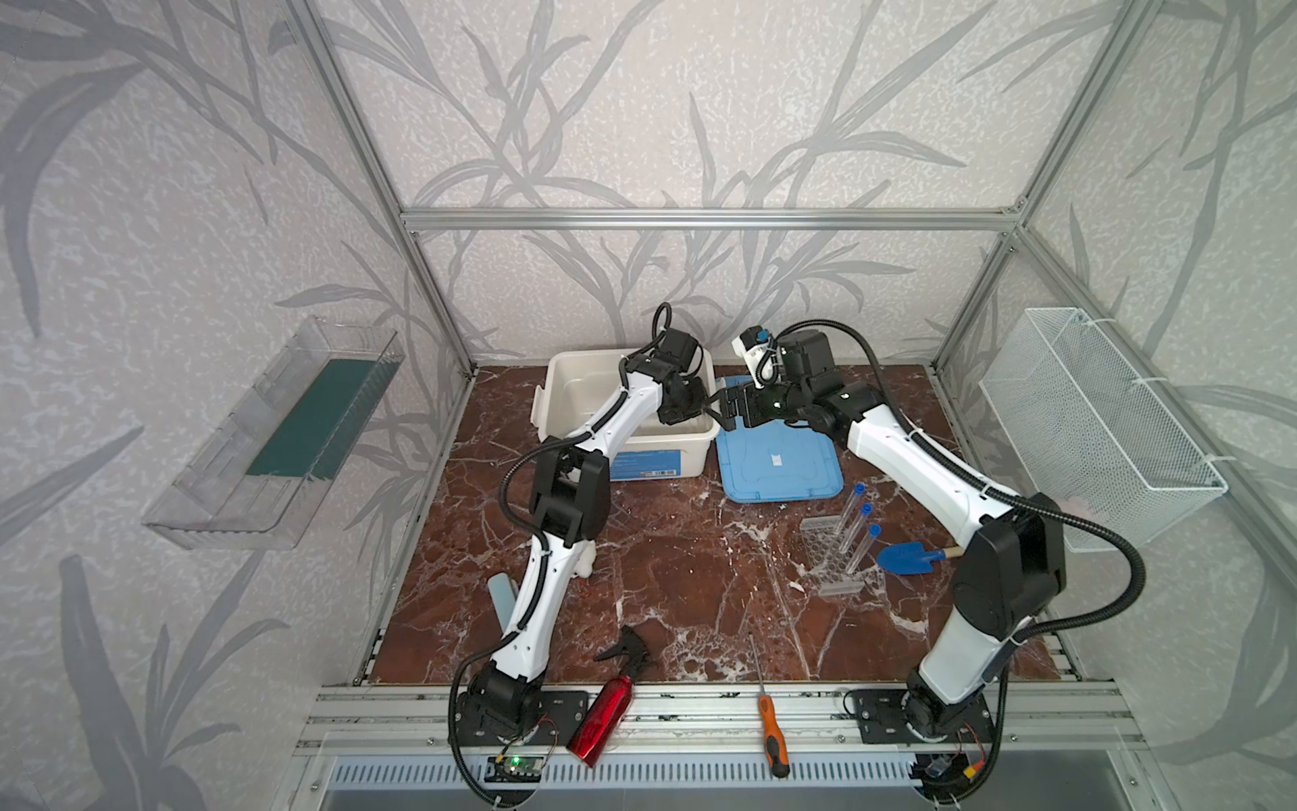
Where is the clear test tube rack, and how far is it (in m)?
(825, 561), 0.916 m
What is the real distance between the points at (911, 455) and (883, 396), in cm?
9.8
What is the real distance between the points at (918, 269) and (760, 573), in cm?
73.4
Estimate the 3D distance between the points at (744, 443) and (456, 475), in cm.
61.0
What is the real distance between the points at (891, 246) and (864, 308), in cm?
16.1
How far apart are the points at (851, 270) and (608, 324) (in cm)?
56.5
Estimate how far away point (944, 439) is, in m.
1.099
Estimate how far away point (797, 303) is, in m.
1.158
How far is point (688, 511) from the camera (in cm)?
98.2
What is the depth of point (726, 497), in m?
0.992
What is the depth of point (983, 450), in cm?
112.8
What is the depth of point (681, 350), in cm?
85.9
